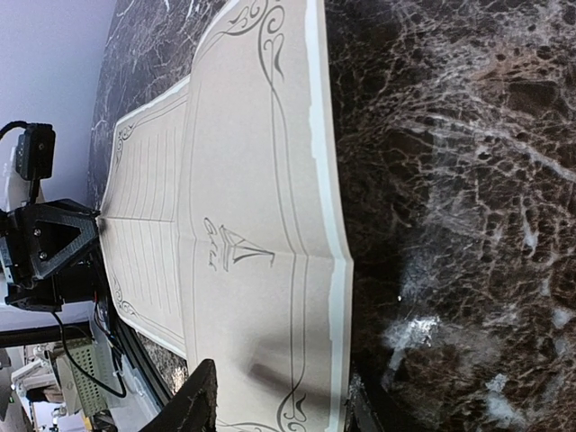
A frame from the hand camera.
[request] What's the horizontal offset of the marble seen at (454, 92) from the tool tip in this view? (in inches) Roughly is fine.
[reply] Right: 2 in.
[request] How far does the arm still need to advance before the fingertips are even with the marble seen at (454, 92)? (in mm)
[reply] Approx. 13 mm.
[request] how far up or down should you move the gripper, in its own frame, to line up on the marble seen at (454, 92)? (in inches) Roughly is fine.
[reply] Up: 3 in.
